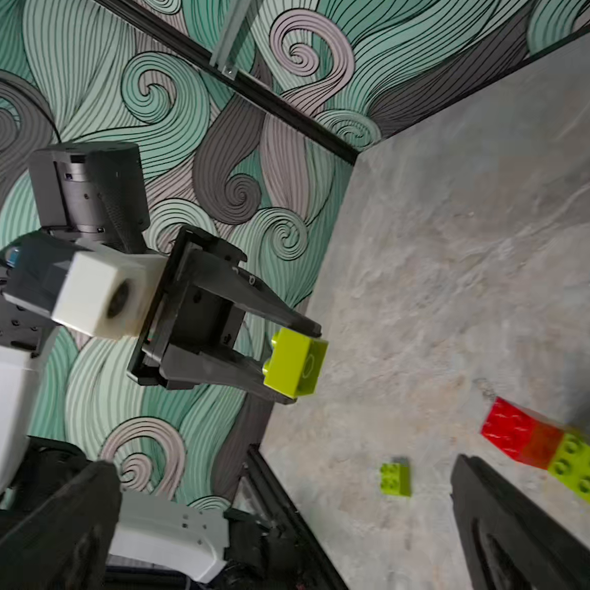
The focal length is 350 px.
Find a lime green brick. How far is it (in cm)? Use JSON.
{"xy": [291, 371], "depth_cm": 20.0}
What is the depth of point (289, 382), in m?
0.20
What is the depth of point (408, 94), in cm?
66.8
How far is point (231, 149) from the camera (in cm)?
80.6
